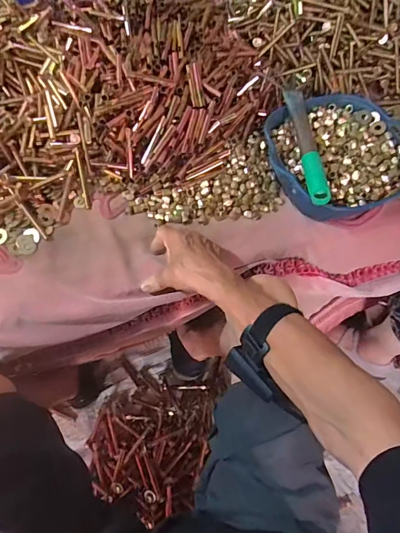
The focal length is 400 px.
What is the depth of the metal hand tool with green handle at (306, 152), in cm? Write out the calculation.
Opposite edges: (292, 90), (322, 205)
Actual size ≈ 18.3 cm
Size in pixels = √((322 − 292)² + (205 − 90)²) = 119 px
Depth = focal length × actual size ÷ size in pixels = 400 × 18.3 ÷ 119 = 61.5 cm
